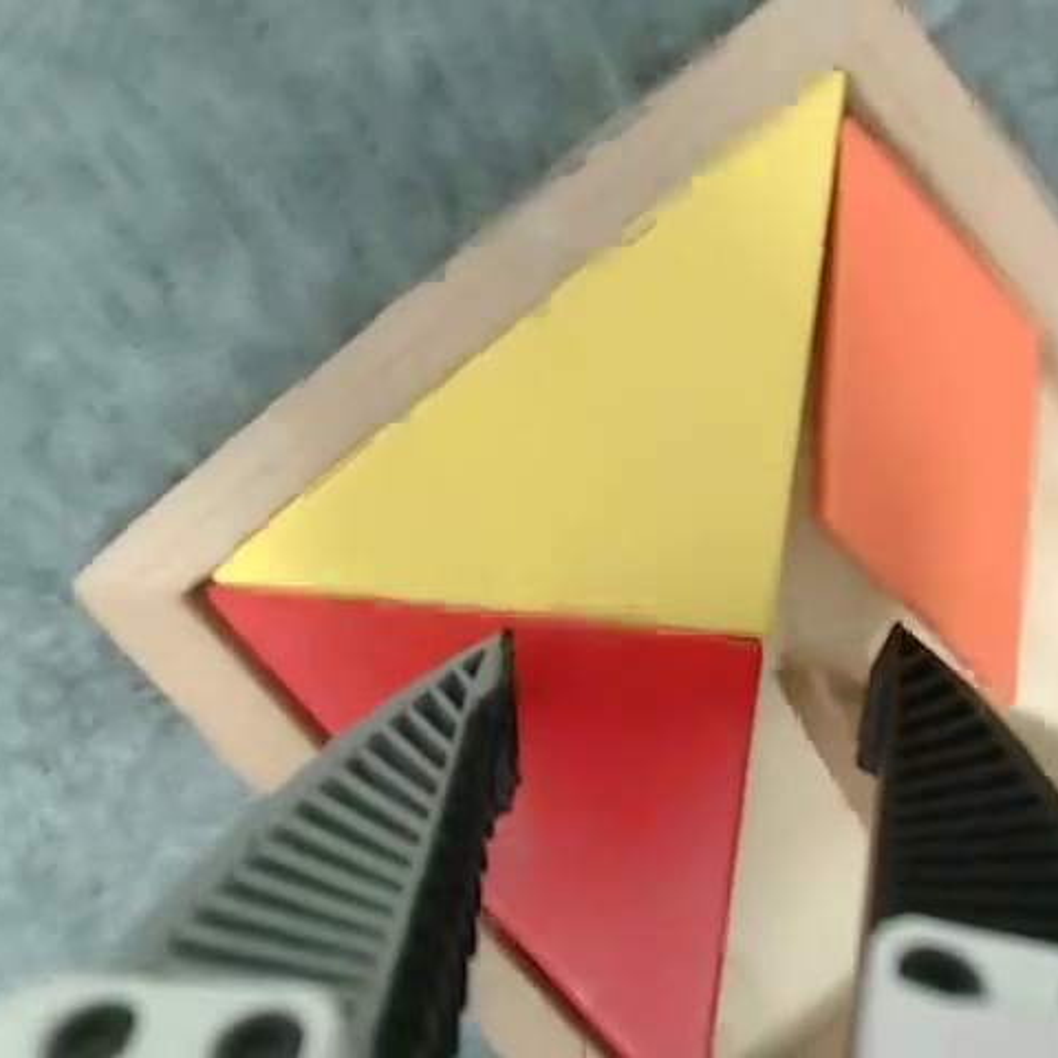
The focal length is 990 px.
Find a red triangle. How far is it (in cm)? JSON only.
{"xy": [622, 818], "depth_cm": 12.8}
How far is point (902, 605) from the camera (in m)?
0.131
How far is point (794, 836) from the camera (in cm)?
13.7
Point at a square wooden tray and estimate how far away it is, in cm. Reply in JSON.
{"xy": [146, 594], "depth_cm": 12.2}
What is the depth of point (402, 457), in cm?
12.0
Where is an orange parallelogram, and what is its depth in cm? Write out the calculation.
Pixel: (922, 419)
Endpoints: (817, 404), (1034, 419)
Span in the image = sqrt((1034 - 817)**2 + (419 - 404)**2) = 218 px
Real span ~ 2.7 cm
Distance from the camera = focal length * real span / span in the image = 990 * 2.7 / 218 = 12.3 cm
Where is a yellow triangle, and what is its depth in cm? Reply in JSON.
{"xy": [576, 455], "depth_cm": 12.1}
